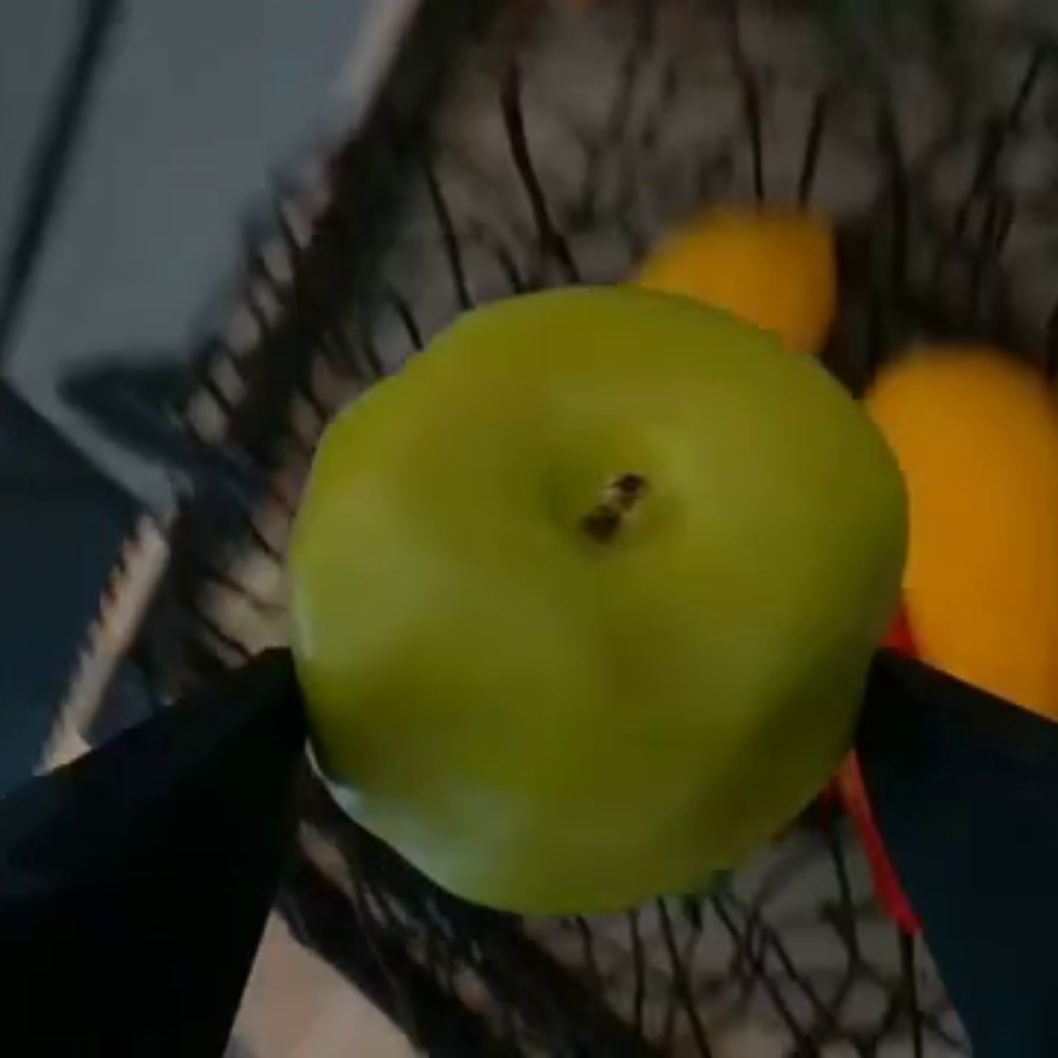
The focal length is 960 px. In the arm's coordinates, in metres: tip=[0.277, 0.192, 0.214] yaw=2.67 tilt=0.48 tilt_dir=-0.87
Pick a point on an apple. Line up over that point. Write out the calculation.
Apple: at (595, 589)
Spot straight below the gripper: (594, 704)
Error right in the picture ≈ 0.007 m
Error up in the picture ≈ 0.018 m
Picture right, in the arm's axes = (cos(yaw), sin(yaw)) = (cos(2.67), sin(2.67)) = (-0.891, 0.454)
Picture up, in the arm's axes = (-sin(yaw), cos(yaw)) = (-0.454, -0.891)
Move = error right × picture right + error up × picture up = 0.007 × (-0.891, 0.454) + 0.018 × (-0.454, -0.891) = (-0.014, -0.013) m
Target = tip + move = (0.277, 0.192) + (-0.014, -0.013) = (0.263, 0.179) m
Length of the move = √((-0.014)² + (-0.013)²) = 0.019 m
Lined up already (within 0.02 m)? 0.019 < 0.02, so yes
